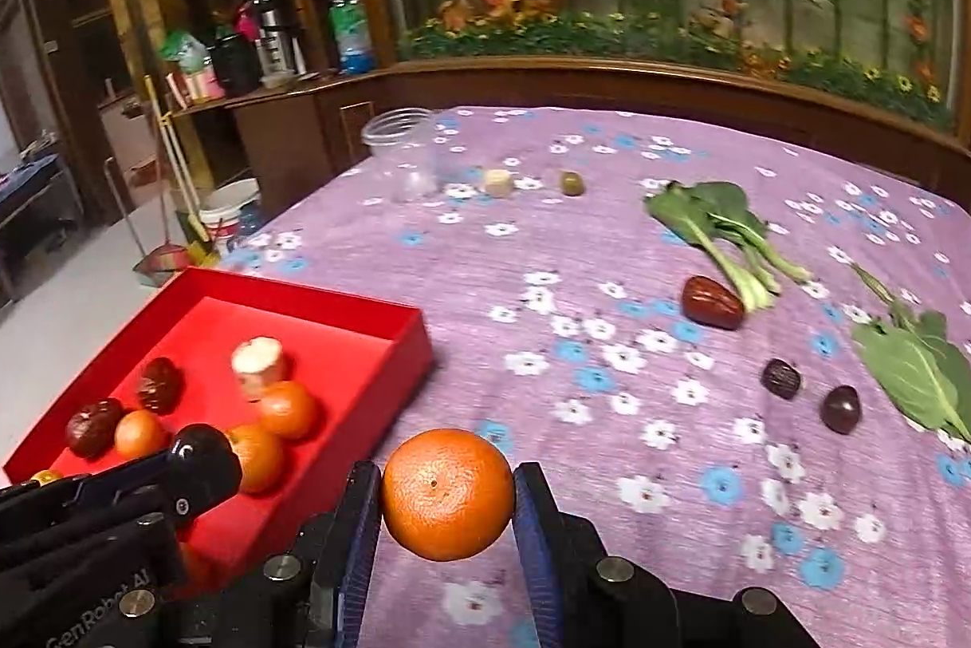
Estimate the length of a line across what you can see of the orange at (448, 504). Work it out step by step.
Physical size ~ 3.2 cm
Opposite edges: (448, 429), (448, 560)
Size in pixels = 560 - 429 = 131 px
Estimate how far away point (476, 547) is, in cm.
10.8
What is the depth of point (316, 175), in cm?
159.8
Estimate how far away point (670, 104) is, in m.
1.069
